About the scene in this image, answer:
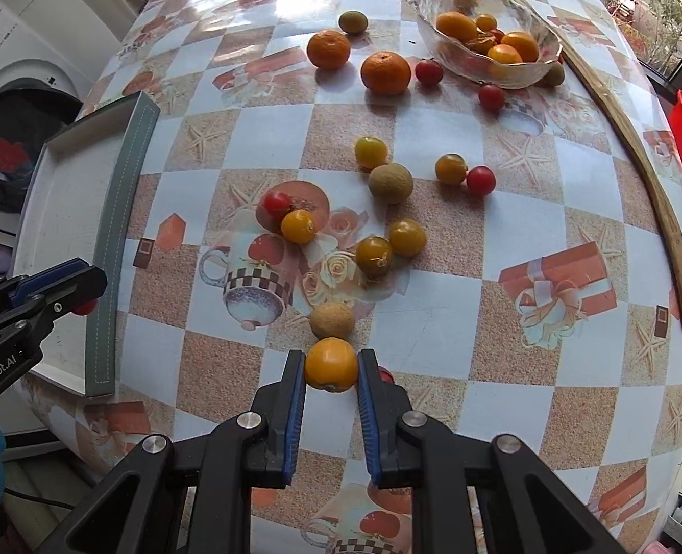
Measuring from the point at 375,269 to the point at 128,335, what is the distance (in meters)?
0.207

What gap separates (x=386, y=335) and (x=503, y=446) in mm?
127

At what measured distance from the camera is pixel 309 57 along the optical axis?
0.217 metres

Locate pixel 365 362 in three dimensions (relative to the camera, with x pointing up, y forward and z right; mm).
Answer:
(-30, 107, 9)

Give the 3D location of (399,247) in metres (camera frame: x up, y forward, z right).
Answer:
(0.017, 0.181, 0.034)

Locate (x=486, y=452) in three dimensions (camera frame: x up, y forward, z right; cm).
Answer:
(-4.5, 6.6, 3.8)

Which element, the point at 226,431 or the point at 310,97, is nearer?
the point at 226,431

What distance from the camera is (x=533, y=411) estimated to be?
0.164 metres

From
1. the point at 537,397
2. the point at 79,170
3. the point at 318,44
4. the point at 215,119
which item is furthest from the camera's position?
the point at 79,170

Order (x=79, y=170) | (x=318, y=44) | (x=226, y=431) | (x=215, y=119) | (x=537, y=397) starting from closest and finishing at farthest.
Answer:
1. (x=226, y=431)
2. (x=537, y=397)
3. (x=318, y=44)
4. (x=215, y=119)
5. (x=79, y=170)

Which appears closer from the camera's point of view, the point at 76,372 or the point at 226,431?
the point at 226,431

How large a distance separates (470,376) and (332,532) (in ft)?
0.464

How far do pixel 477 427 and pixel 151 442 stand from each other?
0.592 feet

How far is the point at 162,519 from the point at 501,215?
0.227m

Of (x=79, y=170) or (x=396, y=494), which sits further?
(x=79, y=170)

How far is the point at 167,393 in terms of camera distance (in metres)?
0.201

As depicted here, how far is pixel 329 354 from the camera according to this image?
0.358 ft

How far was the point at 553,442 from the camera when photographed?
0.156m

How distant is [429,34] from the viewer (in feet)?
0.589

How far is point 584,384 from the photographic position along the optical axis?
0.160 metres

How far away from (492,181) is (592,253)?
0.314 feet

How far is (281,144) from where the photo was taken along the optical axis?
222mm

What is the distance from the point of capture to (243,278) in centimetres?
20.8
